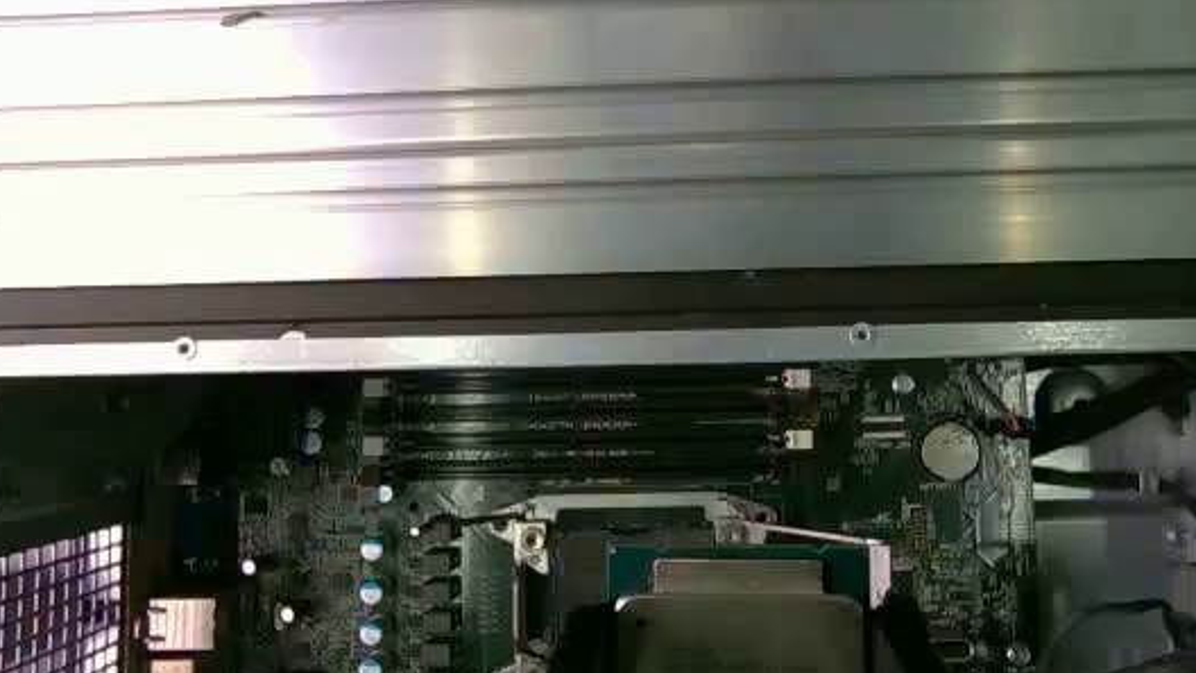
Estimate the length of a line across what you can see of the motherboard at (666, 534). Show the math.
True size ≈ 28.0 cm
Edges: (241, 571), (1031, 503)
Apparent size = √((1031 - 241)² + (571 - 503)²) = 793 px
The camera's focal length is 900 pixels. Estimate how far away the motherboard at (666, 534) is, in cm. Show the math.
Distance = focal length · true size / apparent size = 900 · 28.0 / 793 = 31.8 cm
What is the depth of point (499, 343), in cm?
18.1
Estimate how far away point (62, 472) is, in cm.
23.6
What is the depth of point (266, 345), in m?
0.182
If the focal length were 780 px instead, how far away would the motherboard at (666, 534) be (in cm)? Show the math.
Distance = focal length · true size / apparent size = 780 · 28.0 / 793 = 27.5 cm
